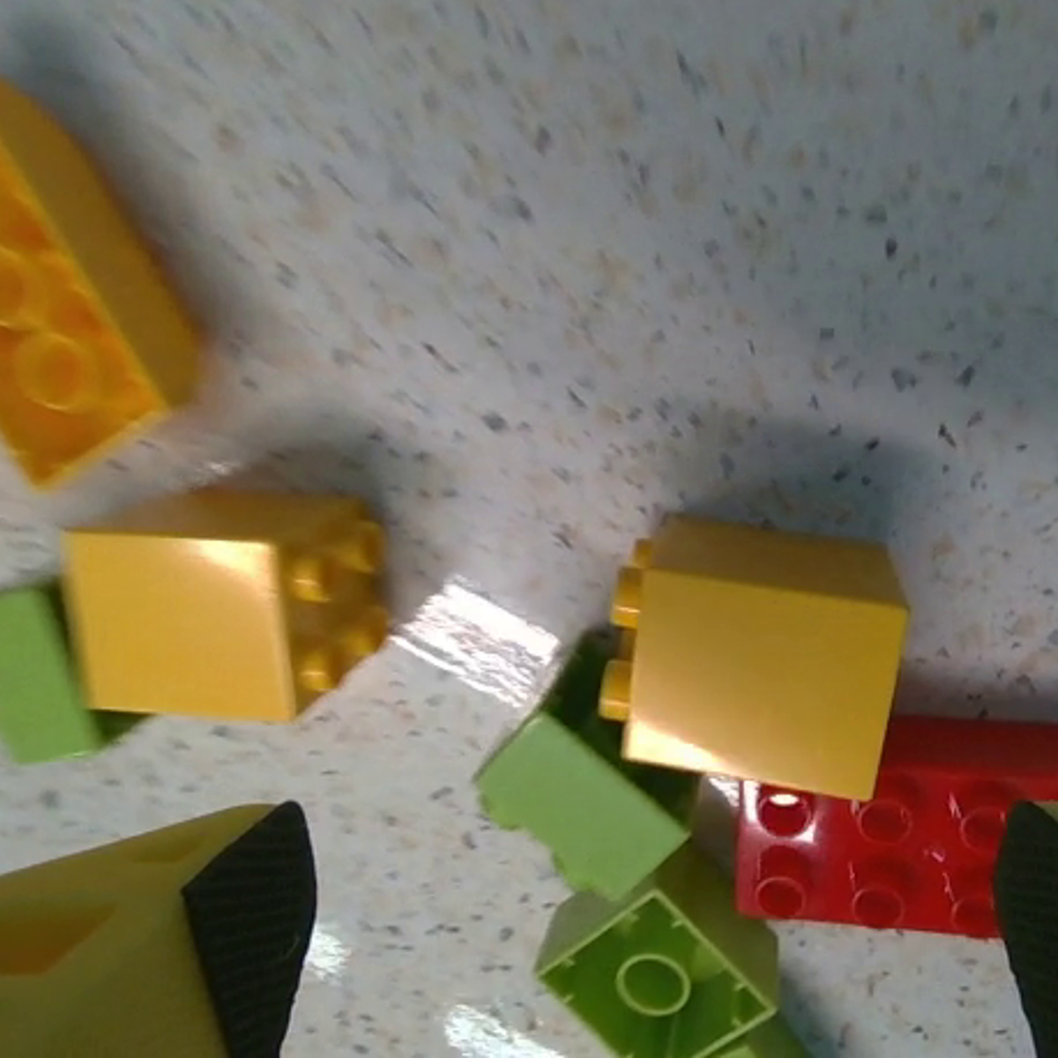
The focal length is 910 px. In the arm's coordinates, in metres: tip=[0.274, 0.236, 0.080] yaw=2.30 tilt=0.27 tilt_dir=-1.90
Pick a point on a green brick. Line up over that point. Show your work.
Green brick: pixel (608, 816)
Going straight down, the gripper lands at: (691, 681)
Offset right in the picture ≈ -0.013 m
Offset up in the picture ≈ -0.023 m
Picture right, in the arm's axes = (cos(yaw), sin(yaw)) = (cos(2.30), sin(2.30)) = (-0.666, 0.746)
Picture up, in the arm's axes = (-sin(yaw), cos(yaw)) = (-0.746, -0.666)
Move = offset right · picture right + offset up · picture up = -0.013 · (-0.666, 0.746) + (-0.023) · (-0.746, -0.666) = (0.026, 0.006) m
New position = tip + move = (0.274, 0.236) + (0.026, 0.006) = (0.300, 0.242) m
Length of the move = √(0.026² + 0.006²) = 0.027 m
Already lined up (within 0.02 m)? 0.027 ≥ 0.02, so no
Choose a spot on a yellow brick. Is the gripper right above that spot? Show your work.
Yellow brick: pixel (225, 606)
Going straight down, the gripper lands at: (691, 681)
Offset right in the picture ≈ -0.075 m
Offset up in the picture ≈ 0.009 m
Picture right, in the arm's axes = (cos(yaw), sin(yaw)) = (cos(2.30), sin(2.30)) = (-0.666, 0.746)
Picture up, in the arm's axes = (-sin(yaw), cos(yaw)) = (-0.746, -0.666)
Move = offset right · picture right + offset up · picture up = -0.075 · (-0.666, 0.746) + 0.009 · (-0.746, -0.666) = (0.043, -0.062) m
New position = tip + move = (0.274, 0.236) + (0.043, -0.062) = (0.317, 0.174) m
Length of the move = √(0.043² + (-0.062)²) = 0.075 m
Lined up (within 0.02 m)? 0.075 ≥ 0.02, so no
